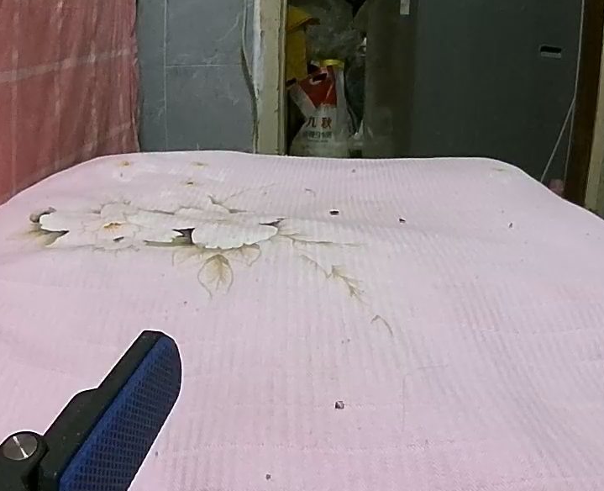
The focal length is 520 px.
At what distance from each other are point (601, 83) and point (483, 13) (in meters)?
0.396

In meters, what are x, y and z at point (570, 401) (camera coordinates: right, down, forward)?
(0.097, 0.061, 0.168)

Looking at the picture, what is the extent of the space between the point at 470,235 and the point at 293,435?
191 millimetres

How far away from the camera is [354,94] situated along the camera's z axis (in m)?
1.799

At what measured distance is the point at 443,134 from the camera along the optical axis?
1290 millimetres

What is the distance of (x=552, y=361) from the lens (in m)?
0.190

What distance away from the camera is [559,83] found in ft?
4.128

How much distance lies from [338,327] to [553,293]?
0.373ft

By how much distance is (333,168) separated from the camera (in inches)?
18.72

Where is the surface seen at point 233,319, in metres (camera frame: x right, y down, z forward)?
(-0.030, 0.032, 0.221)

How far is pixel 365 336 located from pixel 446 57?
1170mm

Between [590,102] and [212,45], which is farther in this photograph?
[590,102]

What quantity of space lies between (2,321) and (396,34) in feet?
4.355

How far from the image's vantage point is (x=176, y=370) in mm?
118

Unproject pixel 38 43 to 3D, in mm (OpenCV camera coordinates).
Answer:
(-273, -189, 440)

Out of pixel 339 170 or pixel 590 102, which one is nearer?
pixel 339 170

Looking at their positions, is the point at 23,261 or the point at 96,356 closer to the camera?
the point at 96,356

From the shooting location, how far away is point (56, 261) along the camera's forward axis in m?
0.266

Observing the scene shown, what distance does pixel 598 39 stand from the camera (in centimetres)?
90.8

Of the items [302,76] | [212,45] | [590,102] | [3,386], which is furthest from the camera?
[302,76]

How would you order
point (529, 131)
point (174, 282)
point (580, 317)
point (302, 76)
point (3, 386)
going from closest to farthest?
1. point (3, 386)
2. point (580, 317)
3. point (174, 282)
4. point (529, 131)
5. point (302, 76)

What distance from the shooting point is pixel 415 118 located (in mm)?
1266

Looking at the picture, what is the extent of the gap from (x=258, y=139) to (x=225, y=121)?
0.222 ft
